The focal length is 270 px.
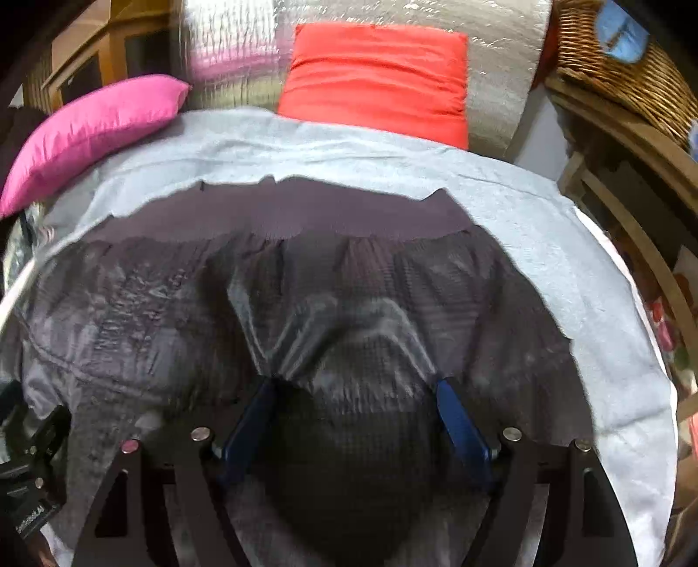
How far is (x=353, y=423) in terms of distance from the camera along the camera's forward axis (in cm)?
9.9

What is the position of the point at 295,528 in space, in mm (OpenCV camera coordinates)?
(-20, 78, 69)

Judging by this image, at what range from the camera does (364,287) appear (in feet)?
0.445

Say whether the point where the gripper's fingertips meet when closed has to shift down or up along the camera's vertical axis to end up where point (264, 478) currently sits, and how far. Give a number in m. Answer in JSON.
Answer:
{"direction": "down", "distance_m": 0.027}

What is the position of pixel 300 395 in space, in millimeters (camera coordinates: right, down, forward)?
(-22, 37, 105)

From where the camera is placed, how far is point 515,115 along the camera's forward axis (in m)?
0.502

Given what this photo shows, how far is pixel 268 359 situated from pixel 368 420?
49mm

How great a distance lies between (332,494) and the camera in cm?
8.0

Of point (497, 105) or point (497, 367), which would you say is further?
point (497, 105)

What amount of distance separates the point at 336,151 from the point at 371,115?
16.1 cm

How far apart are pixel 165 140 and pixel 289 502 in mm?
494

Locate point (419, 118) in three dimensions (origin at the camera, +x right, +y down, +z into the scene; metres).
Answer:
(0.131, -0.371, 0.425)

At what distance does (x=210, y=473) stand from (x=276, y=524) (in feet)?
0.131

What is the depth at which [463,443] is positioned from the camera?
0.076 m

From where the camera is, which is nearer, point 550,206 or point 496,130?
point 550,206

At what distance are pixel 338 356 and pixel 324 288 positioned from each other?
36 millimetres

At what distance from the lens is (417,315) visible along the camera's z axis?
0.130 meters

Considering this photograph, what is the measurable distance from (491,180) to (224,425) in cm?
45.8

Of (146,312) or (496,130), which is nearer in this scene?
(146,312)

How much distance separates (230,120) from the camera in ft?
1.113

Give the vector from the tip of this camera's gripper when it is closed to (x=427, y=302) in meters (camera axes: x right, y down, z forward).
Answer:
(0.037, -0.038, 0.007)

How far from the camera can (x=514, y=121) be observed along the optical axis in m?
0.518

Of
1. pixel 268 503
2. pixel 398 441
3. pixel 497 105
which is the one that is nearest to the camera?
pixel 268 503

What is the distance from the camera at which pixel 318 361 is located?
0.113 m

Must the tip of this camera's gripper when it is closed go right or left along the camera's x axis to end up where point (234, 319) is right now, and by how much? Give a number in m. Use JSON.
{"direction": "left", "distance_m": 0.059}

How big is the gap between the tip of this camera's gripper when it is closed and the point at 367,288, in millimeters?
46

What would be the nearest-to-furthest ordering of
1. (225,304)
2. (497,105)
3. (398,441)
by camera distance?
(398,441) < (225,304) < (497,105)
